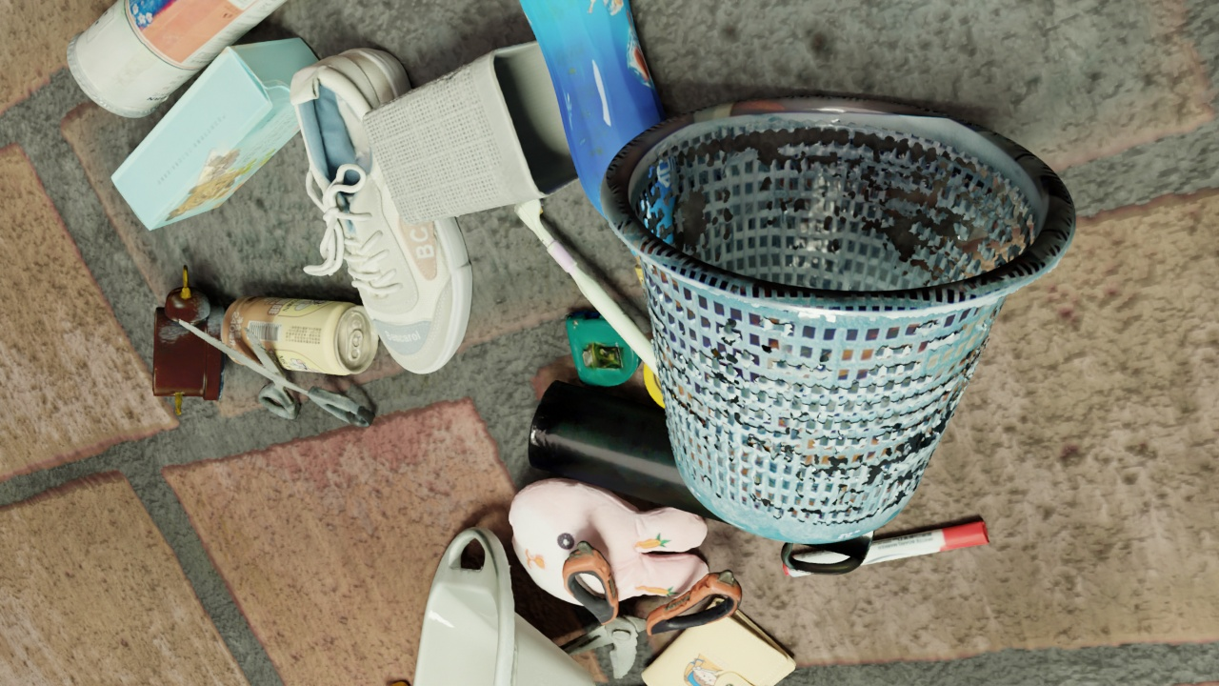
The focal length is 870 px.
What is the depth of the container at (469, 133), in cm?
57.0
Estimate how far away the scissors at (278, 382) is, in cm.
71.1
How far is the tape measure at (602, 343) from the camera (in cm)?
63.3
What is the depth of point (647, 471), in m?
0.587
